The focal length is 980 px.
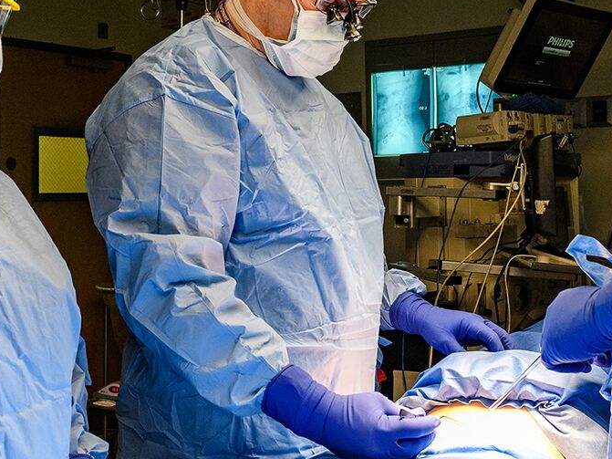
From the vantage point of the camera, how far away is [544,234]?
3480mm

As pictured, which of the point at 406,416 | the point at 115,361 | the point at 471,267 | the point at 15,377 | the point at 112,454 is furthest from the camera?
the point at 115,361

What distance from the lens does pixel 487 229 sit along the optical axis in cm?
344

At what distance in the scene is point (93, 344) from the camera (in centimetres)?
488

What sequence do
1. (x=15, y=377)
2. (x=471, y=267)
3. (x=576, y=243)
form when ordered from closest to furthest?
1. (x=15, y=377)
2. (x=576, y=243)
3. (x=471, y=267)

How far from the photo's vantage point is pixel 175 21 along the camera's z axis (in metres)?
3.73

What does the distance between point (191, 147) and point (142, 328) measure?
0.31 metres

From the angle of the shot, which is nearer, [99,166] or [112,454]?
[99,166]

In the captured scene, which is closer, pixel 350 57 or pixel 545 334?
pixel 545 334

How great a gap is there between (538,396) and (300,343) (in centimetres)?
48

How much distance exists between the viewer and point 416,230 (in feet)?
11.8

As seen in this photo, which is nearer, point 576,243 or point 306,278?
point 576,243

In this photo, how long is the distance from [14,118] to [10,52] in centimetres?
31

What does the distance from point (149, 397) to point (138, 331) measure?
0.13 meters

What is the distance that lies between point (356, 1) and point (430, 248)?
1.77 m

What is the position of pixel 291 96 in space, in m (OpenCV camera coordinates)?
(-0.03, -0.26, 1.89)

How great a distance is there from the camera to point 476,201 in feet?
11.3

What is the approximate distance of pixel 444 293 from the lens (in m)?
3.48

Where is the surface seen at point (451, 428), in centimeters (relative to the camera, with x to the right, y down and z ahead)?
(25, 34, 175)

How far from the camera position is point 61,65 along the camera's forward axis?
16.1 feet

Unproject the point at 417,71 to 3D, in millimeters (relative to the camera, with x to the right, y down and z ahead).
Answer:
(593, -844, 5205)

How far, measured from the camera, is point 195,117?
166cm

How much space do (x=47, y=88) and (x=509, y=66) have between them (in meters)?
2.36
